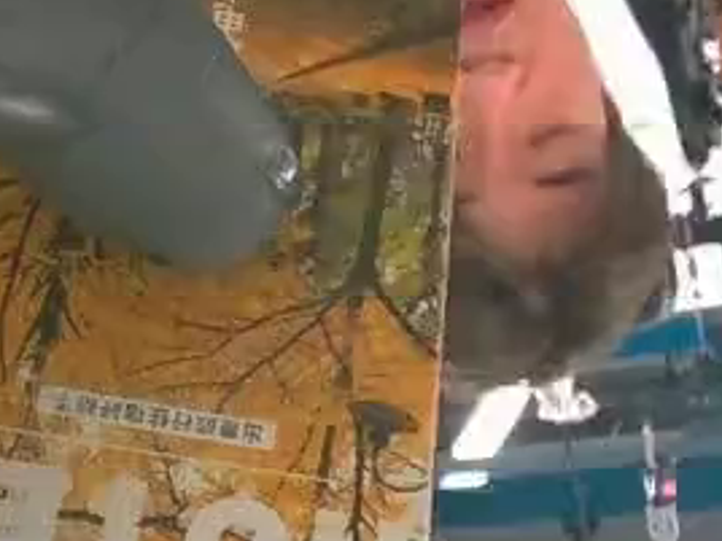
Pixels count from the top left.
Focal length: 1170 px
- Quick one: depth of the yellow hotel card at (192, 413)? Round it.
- 11 centimetres
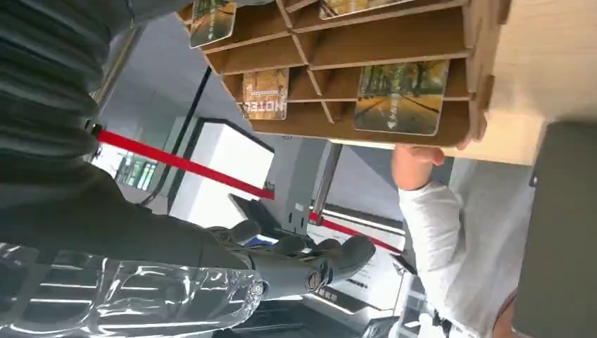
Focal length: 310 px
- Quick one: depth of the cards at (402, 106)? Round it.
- 18 centimetres
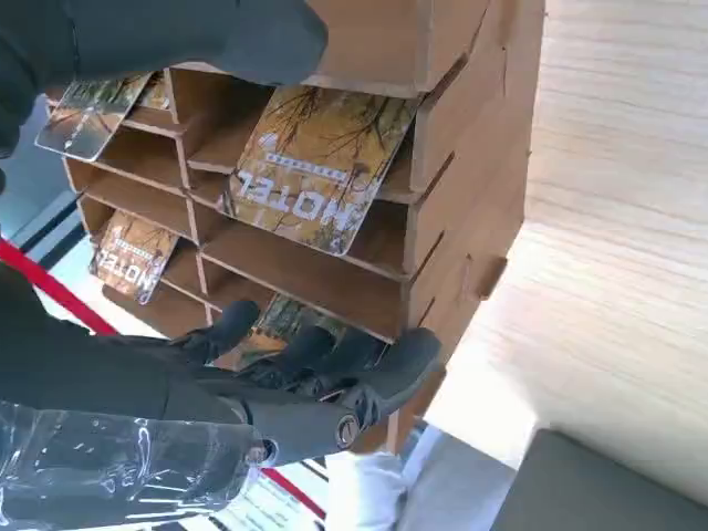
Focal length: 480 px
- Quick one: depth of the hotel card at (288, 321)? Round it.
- 19 centimetres
